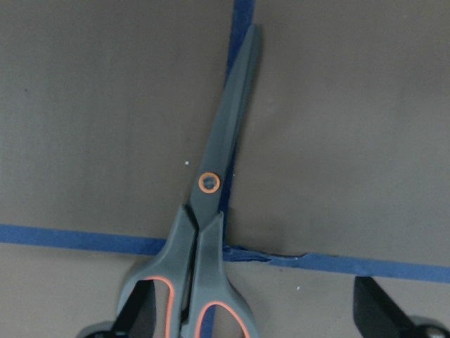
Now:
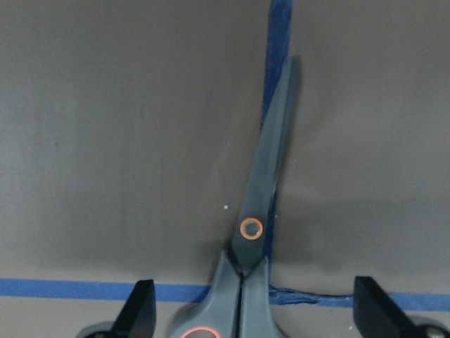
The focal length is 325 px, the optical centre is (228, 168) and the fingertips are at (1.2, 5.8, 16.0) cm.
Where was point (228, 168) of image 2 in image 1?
[190, 125]
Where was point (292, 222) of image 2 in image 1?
[248, 181]
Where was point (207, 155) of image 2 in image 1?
[172, 111]
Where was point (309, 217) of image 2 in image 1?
[263, 177]
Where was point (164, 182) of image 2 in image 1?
[128, 135]
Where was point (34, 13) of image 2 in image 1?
out of view
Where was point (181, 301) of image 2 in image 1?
[138, 253]
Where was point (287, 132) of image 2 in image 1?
[246, 97]
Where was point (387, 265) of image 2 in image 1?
[334, 229]
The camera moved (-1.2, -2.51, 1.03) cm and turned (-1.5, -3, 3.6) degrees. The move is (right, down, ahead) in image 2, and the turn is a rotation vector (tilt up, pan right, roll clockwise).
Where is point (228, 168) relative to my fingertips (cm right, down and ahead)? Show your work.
In image 1: (190, 125)
Lens distortion: small
With the camera's turn undone = (190, 125) rotated by (1.5, 3, -3.6) degrees = (204, 118)
Shift in y = 118 − 168 = -50 px
Pixels from centre = 118 − 168 = -50 px
Depth = (focal length × move down − pixels from centre × move ahead) ÷ shift = (325 × (-2.51) − (-50) × 1.03) ÷ (-50) = (-815.75 − (-51.5)) ÷ (-50) = -764.25 ÷ (-50) = 15.3 cm
Right of the camera = (x − centre x) × depth ÷ focal length = (228 − 228) × 15.3 ÷ 325 = 0.0 cm
Down from the camera = (y − centre y) × depth ÷ focal length = (168 − 168) × 15.3 ÷ 325 = 0.0 cm
From the fingertips = (right, down, depth) − fingertips = (0.0, 0.0, 15.3) − (1.2, 5.8, 16.0) = (-1.2, -5.8, -0.7) cm
Is that point where the fingertips would close? no
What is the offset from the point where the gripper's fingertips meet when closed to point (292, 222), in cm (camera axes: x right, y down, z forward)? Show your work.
In image 1: (248, 181)
Lens distortion: small
With the camera's turn undone = (248, 181) rotated by (1.5, 3, -3.6) degrees = (266, 171)
Shift in y = 171 − 222 = -51 px
Pixels from centre = 171 − 168 = 3 px
Depth = (focal length × move down − pixels from centre × move ahead) ÷ shift = (325 × (-2.51) − 3 × 1.03) ÷ (-51) = (-815.75 − 3.09) ÷ (-51) = -818.84 ÷ (-51) = 16.1 cm
Right of the camera = (x − centre x) × depth ÷ focal length = (292 − 228) × 16.1 ÷ 325 = 3.2 cm
Down from the camera = (y − centre y) × depth ÷ focal length = (222 − 168) × 16.1 ÷ 325 = 2.7 cm
From the fingertips = (right, down, depth) − fingertips = (3.2, 2.7, 16.1) − (1.2, 5.8, 16.0) = (2.0, -3.1, 0.1) cm
Is that point where the fingertips would close? no
